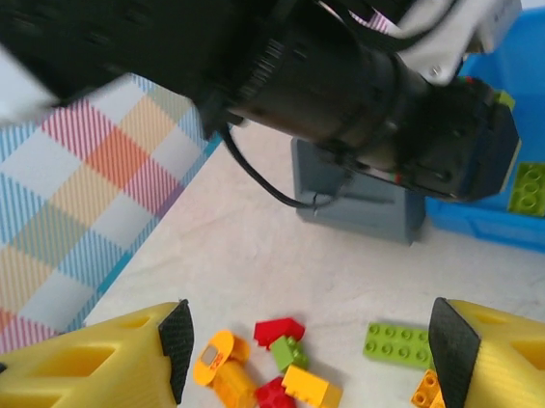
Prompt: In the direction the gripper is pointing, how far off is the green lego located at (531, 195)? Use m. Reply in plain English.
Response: The approach depth from the fingertips to the green lego located at (531, 195) is about 0.251 meters.

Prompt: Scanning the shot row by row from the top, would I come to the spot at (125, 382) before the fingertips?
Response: No.

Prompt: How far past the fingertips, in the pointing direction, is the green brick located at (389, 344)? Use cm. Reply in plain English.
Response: The forward distance from the fingertips along the tool axis to the green brick located at (389, 344) is 17.5 centimeters.

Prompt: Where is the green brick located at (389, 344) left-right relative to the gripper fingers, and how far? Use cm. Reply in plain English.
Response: To line the gripper up with the green brick located at (389, 344), it needs to move 7.5 centimeters right.

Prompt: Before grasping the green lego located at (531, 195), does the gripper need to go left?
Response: No.

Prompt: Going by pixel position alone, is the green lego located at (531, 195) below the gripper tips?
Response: No.

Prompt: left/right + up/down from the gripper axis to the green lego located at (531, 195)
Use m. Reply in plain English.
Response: The in-plane displacement from the gripper axis to the green lego located at (531, 195) amounts to 0.216 meters right and 0.103 meters down.

